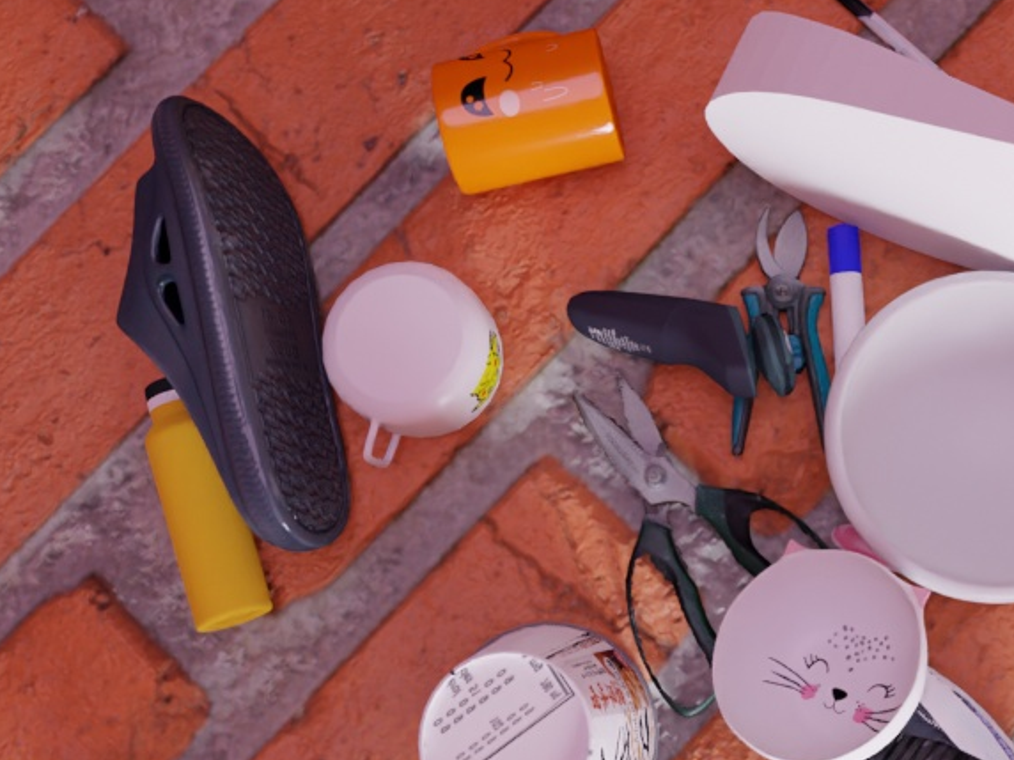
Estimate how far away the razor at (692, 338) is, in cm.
91.2
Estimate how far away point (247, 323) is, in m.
0.883
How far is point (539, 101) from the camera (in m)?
0.913
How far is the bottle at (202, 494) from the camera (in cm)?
92.5
